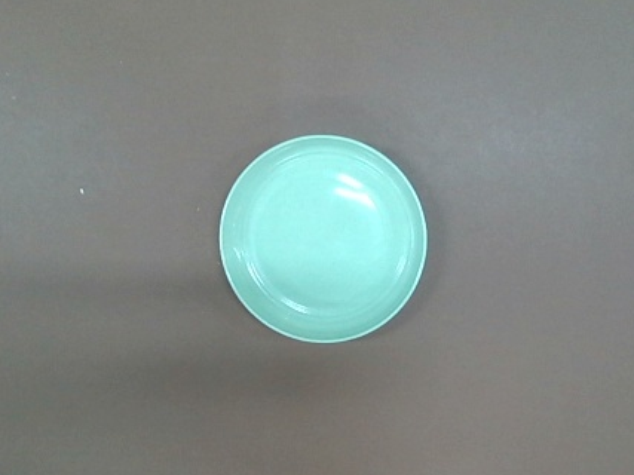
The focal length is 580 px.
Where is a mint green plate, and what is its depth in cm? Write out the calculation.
Position in the image: (324, 232)
Opposite edges: (322, 135), (322, 342)
Size in the image = 342 − 135 = 207 px
Real size ≈ 19.8 cm
Depth = focal length × real size ÷ size in the image = 580 × 19.8 ÷ 207 = 55.5 cm
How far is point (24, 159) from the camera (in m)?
0.567
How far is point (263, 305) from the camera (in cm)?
57.1
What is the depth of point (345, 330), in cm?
57.0
